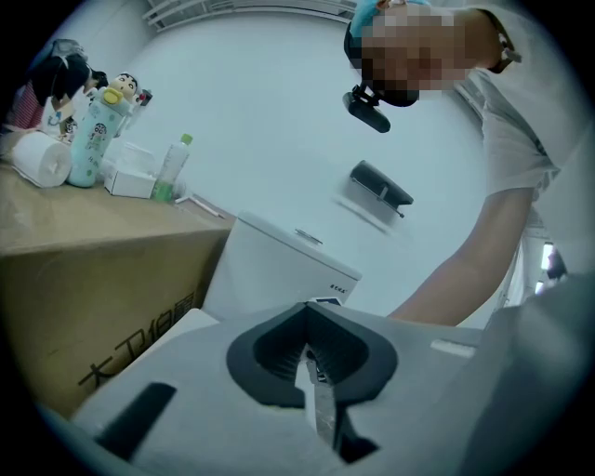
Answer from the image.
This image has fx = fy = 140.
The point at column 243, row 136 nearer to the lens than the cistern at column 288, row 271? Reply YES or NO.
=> NO
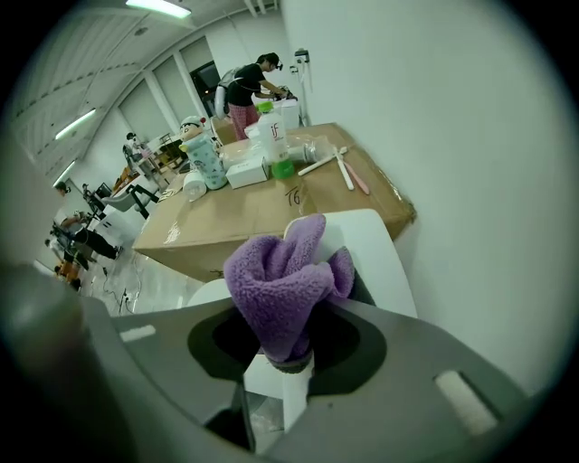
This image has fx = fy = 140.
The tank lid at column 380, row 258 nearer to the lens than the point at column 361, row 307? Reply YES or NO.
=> NO
